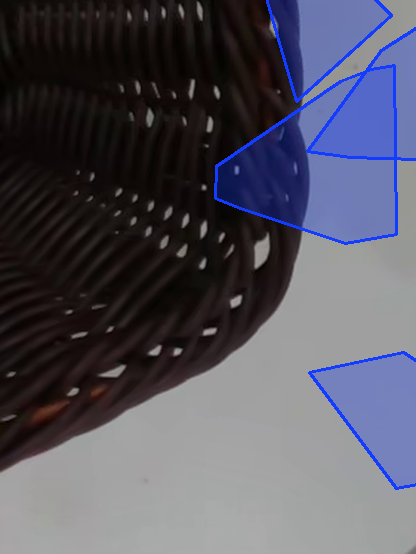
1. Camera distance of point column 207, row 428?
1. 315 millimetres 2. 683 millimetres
1. 315 millimetres
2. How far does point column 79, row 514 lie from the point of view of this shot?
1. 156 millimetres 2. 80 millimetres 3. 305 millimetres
3. 305 millimetres
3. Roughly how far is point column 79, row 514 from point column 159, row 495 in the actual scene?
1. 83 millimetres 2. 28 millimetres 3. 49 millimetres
2. 28 millimetres
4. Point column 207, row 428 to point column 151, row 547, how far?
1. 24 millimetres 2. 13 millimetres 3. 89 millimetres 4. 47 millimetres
4. 47 millimetres
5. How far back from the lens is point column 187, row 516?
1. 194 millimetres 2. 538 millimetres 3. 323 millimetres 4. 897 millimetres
3. 323 millimetres
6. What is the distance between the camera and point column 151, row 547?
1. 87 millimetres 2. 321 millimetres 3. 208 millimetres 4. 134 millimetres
2. 321 millimetres
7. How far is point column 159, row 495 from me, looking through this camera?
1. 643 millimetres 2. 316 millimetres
2. 316 millimetres
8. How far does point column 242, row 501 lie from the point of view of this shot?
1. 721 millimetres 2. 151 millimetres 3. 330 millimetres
3. 330 millimetres
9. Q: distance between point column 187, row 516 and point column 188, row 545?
12 millimetres
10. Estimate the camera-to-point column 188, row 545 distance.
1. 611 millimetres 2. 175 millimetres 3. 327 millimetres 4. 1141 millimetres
3. 327 millimetres
